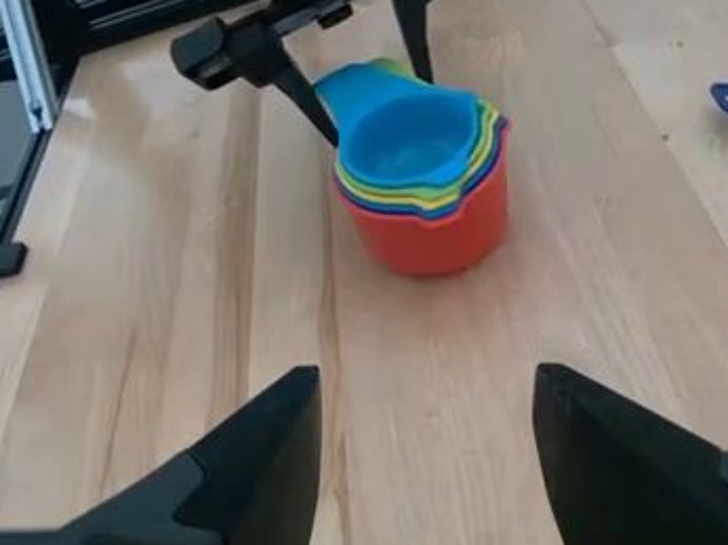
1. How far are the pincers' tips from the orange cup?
209 mm
